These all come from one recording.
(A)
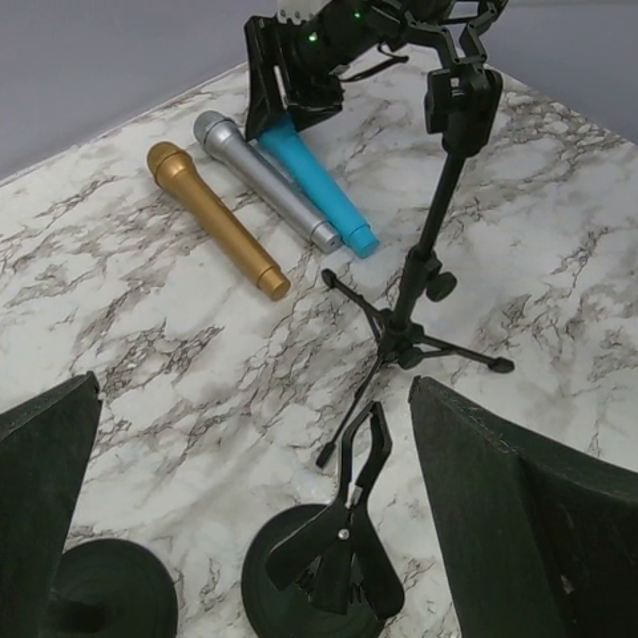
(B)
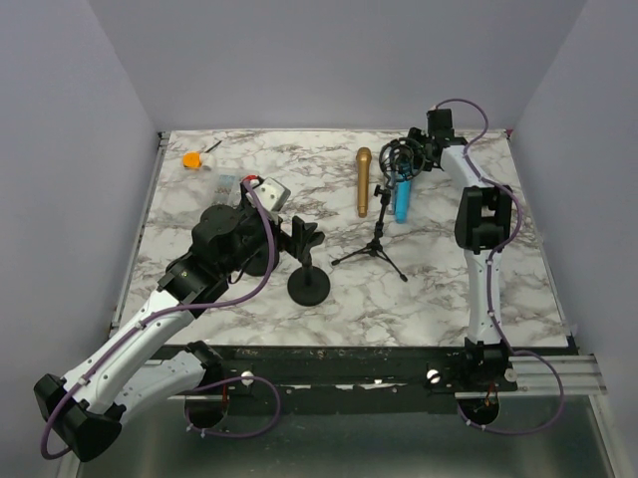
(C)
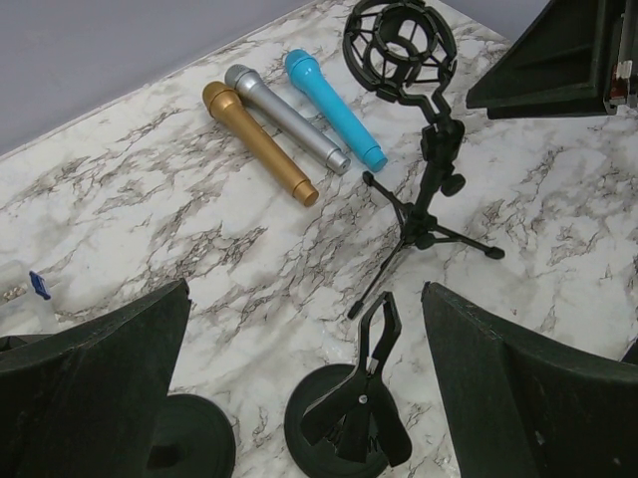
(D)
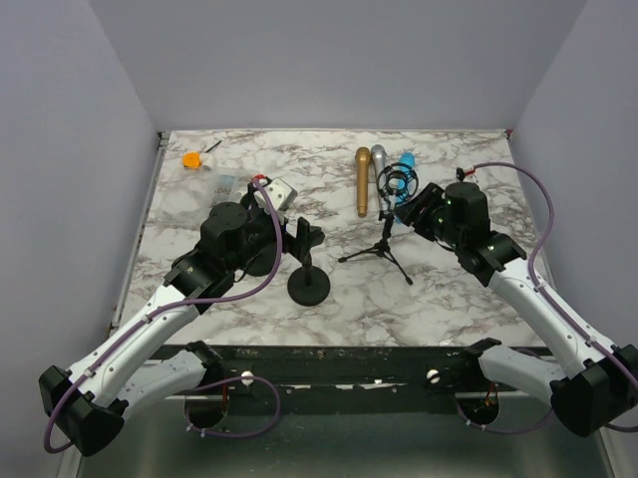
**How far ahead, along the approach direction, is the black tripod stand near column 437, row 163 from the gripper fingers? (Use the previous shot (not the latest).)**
6.8 inches.

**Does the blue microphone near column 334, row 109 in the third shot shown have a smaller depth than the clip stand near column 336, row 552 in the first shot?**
No.

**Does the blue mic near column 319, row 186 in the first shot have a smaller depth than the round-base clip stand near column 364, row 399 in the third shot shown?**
No.

